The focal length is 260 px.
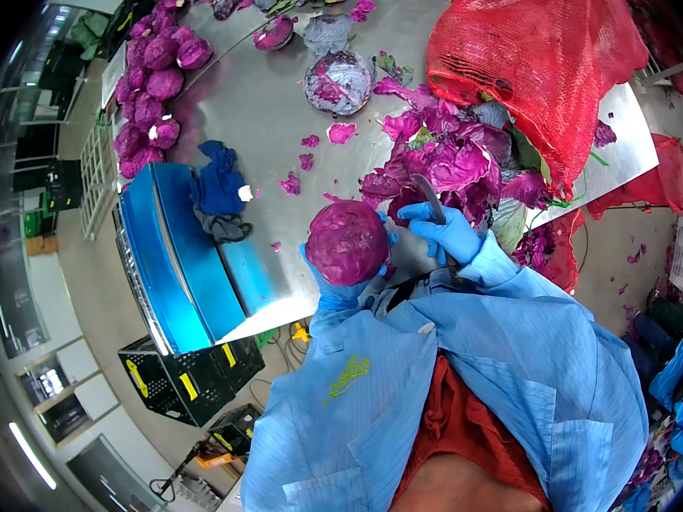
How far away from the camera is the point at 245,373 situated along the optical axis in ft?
3.677

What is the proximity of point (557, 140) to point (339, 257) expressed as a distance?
0.444 m

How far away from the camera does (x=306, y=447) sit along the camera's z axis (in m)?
0.198

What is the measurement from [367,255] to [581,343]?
0.910 feet

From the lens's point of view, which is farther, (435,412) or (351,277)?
(351,277)

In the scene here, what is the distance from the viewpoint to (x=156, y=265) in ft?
1.739

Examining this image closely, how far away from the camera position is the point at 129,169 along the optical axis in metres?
0.629

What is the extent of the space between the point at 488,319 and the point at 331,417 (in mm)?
189

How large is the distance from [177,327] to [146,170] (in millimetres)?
401

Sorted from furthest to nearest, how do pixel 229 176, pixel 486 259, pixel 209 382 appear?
pixel 209 382 > pixel 229 176 > pixel 486 259

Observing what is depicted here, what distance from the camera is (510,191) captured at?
429 millimetres

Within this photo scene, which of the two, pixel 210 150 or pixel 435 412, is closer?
pixel 435 412

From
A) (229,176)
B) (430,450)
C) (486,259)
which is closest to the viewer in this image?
(430,450)

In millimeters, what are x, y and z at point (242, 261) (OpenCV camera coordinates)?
(-261, 14, 659)

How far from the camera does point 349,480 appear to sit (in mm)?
141

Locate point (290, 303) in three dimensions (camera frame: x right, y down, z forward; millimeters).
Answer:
(-128, 116, 635)

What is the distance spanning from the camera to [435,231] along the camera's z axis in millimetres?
345

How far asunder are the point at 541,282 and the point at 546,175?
18.3 centimetres

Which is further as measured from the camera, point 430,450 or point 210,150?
point 210,150

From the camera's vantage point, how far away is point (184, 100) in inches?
24.65

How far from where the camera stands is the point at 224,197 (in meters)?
0.601

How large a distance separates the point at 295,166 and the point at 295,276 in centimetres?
25.8

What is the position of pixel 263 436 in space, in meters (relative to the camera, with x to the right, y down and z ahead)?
(-0.077, 0.174, 0.201)
